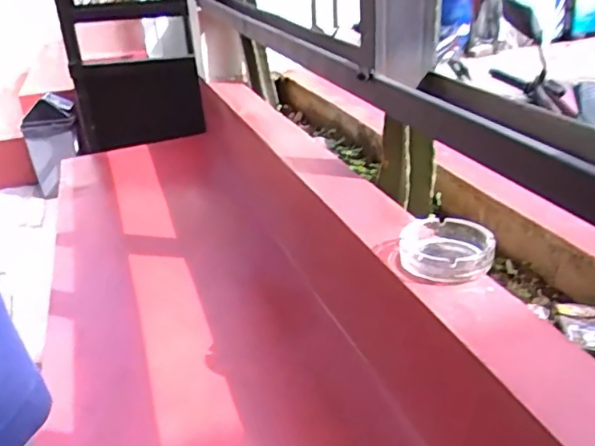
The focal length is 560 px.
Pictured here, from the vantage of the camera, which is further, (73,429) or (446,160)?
(446,160)

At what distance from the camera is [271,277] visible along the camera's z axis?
43.46 inches

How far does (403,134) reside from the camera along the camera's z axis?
83.0 cm

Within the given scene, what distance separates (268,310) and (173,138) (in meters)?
0.93

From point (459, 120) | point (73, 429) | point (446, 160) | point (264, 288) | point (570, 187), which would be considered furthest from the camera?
point (264, 288)

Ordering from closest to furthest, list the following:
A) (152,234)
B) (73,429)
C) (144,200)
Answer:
(73,429), (152,234), (144,200)

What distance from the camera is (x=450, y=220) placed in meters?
0.67

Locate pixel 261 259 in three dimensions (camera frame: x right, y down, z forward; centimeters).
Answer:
(-7.6, 7.6, 115.8)

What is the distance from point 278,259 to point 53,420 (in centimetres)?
50.3

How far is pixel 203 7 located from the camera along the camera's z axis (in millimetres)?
1554

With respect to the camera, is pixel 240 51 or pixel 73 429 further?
pixel 240 51

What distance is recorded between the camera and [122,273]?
1123 mm

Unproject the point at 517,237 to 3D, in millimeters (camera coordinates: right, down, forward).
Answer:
(300, 20, 760)

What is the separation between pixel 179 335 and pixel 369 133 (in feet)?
1.87

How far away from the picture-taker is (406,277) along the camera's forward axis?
2.082ft

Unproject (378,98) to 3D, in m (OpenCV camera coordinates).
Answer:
(0.090, -0.139, 0.624)

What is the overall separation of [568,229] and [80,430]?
0.70 meters

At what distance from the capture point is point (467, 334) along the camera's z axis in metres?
0.54

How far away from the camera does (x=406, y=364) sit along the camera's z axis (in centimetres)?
74.5

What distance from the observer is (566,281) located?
2.271ft

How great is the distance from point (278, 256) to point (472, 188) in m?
0.43

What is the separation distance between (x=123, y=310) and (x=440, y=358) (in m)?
0.59

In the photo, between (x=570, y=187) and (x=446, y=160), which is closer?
(x=570, y=187)
